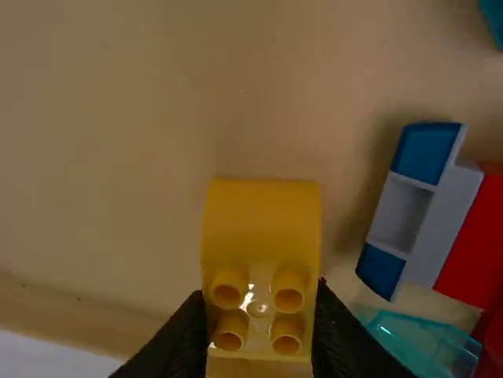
(1) Does the hand's line of travel pass the yellow block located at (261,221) at a distance of 14 mm or less? (Y/N)
Solution: N
